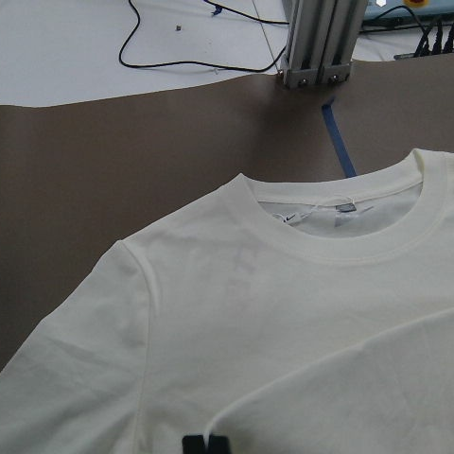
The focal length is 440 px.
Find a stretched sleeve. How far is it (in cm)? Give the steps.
Position in the image: (65, 396)
Endpoints: (24, 343), (134, 431)
Size in the image = √((134 - 24)² + (431 - 343)²) = 141 px
True size ≈ 11.1 cm
Distance = focal length × true size / size in the image = 440 × 11.1 / 141 = 34.6 cm
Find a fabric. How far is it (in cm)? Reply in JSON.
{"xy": [279, 317], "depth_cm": 34.1}
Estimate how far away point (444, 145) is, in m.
0.416
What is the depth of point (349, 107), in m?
0.453
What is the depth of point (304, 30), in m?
0.414
